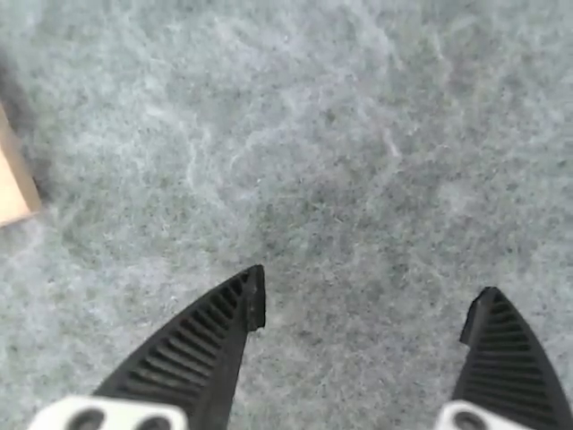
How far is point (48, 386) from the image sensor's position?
5.57 inches

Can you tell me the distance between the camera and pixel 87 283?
5.43 inches

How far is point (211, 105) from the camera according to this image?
0.132m

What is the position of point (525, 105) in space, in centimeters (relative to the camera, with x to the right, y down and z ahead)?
(8.0, -3.5, 13.4)

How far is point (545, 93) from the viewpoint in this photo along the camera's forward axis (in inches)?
5.27

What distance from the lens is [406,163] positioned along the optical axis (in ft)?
0.447

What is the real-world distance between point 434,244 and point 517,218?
1.17 inches

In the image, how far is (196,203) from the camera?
0.136 meters

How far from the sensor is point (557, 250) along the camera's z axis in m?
0.142

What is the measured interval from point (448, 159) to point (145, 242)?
10.6 cm

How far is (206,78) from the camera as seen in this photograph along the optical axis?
13.1 cm

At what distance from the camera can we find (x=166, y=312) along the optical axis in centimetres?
14.0

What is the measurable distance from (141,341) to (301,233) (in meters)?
0.067

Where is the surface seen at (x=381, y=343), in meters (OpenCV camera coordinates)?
(0.035, 0.047, 0.144)

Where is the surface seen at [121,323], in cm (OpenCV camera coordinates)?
(-5.5, 3.9, 14.0)

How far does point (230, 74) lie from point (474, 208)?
0.305ft

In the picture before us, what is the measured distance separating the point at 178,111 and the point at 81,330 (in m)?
0.081

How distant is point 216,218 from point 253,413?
71mm
